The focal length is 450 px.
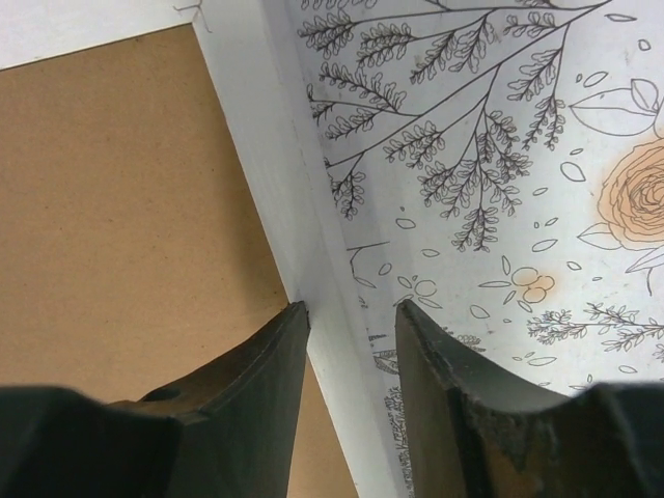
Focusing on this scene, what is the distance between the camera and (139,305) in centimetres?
19.2

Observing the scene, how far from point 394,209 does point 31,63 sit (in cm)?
12.5

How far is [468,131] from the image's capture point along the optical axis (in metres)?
0.138

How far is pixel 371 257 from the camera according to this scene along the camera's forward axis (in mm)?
166

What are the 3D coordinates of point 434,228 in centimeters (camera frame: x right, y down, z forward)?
(3.6, -0.7, 15.7)

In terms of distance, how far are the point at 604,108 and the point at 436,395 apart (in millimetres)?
107

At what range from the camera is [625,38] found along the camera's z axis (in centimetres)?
12.0

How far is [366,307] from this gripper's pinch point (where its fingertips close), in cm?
3.1

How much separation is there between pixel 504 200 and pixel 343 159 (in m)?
0.056

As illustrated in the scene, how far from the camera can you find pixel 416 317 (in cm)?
12.0

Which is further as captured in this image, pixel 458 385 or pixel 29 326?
pixel 29 326

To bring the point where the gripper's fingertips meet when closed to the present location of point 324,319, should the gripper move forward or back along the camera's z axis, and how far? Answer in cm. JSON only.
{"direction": "forward", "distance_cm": 2.5}

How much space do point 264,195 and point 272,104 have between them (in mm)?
31

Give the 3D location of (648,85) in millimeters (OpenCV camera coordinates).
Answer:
(92, -47, 125)

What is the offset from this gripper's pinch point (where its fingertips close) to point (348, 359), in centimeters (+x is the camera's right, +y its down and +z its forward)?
(0.1, 2.5, 3.5)

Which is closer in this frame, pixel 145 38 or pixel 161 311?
pixel 145 38

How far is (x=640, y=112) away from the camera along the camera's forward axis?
0.129 meters

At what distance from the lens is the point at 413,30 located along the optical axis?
4.93 inches

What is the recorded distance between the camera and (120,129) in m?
0.152

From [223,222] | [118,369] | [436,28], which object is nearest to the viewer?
[436,28]

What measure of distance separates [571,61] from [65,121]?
0.161 m

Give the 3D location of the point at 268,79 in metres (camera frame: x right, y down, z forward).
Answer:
(-0.019, -0.051, 0.136)

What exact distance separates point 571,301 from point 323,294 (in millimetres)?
94

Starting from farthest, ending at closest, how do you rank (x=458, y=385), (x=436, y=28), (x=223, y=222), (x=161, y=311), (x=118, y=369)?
(x=118, y=369)
(x=161, y=311)
(x=223, y=222)
(x=436, y=28)
(x=458, y=385)

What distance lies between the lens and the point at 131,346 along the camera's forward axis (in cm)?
20.4

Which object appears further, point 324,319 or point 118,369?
point 118,369

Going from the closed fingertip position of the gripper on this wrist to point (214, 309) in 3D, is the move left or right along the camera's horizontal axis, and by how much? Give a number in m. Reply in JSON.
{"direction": "left", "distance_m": 0.054}
